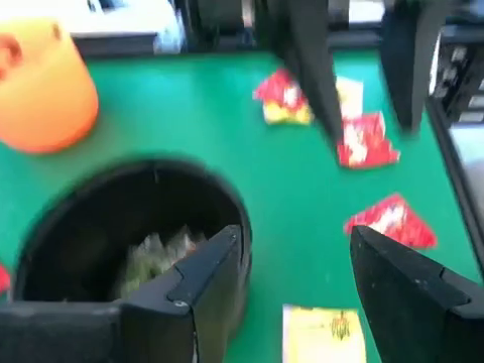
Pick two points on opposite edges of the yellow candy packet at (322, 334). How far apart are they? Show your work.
True span ≈ 7.4 cm
Edge pixels: (283, 334), (362, 334)
Span in the image = 362 - 283 = 79 px
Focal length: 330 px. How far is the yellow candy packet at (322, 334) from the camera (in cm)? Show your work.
Depth = focal length · true span / span in the image = 330 · 7.4 / 79 = 30.9 cm
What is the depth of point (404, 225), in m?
0.36
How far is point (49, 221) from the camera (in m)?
0.26
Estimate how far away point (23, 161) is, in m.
0.48
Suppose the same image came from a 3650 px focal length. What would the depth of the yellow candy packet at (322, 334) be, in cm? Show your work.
Depth = focal length · true span / span in the image = 3650 · 7.4 / 79 = 341.9 cm
